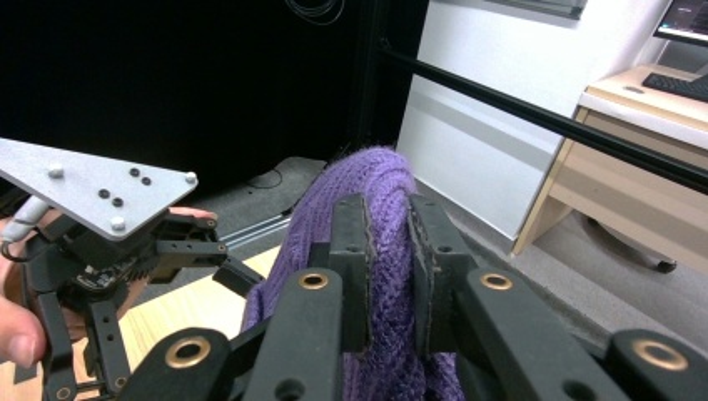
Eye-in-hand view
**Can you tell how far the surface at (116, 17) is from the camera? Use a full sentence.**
The distance from the camera to the surface at (116, 17) comes out to 104.2 cm.

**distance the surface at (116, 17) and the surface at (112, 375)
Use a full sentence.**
The actual distance between the surface at (116, 17) and the surface at (112, 375) is close to 120.6 cm.

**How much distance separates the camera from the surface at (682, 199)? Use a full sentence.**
The range from the camera to the surface at (682, 199) is 104.9 cm.

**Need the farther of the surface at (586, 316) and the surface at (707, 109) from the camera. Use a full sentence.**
As for the surface at (586, 316) and the surface at (707, 109), the farther away is the surface at (586, 316).

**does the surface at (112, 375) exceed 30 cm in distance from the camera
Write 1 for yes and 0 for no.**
0

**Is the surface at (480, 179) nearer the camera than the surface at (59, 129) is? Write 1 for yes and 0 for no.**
0

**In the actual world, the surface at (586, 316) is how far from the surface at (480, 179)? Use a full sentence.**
A straight line from the surface at (586, 316) to the surface at (480, 179) would be 63.7 cm long.

